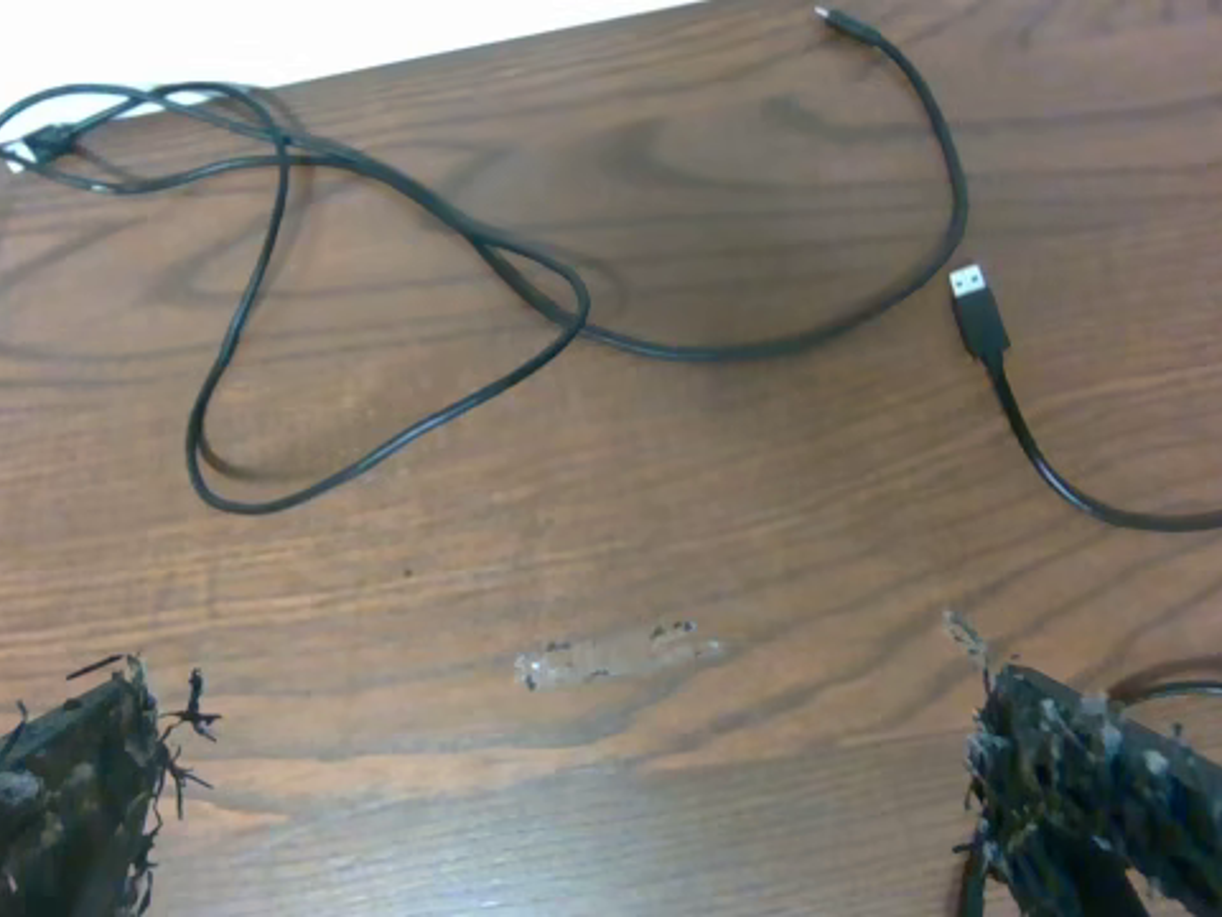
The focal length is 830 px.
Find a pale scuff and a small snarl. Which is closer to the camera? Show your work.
Pale scuff: pixel (607, 661), depth ~ 32.8 cm
Small snarl: pixel (59, 149), depth ~ 42.2 cm
Comparison: 32.8 < 42.2
Closer: pale scuff
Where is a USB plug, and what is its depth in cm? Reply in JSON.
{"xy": [981, 306], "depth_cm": 34.0}
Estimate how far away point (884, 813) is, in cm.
30.2
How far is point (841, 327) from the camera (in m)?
0.352
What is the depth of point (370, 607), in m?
0.345
